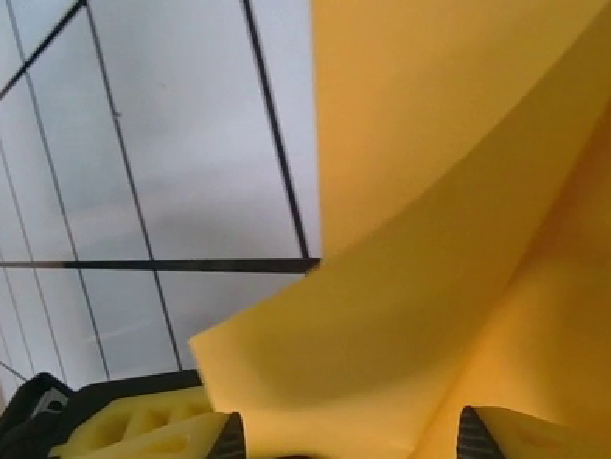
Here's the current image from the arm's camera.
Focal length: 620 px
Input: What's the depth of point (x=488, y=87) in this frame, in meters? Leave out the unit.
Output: 0.097
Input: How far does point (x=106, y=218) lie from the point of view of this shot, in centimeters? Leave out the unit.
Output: 26.2
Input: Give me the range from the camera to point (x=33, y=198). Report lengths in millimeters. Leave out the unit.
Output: 353
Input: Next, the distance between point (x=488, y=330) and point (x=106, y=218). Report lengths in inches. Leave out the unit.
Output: 7.6
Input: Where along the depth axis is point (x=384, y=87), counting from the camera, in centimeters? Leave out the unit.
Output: 11.6
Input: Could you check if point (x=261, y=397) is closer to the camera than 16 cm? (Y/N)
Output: Y
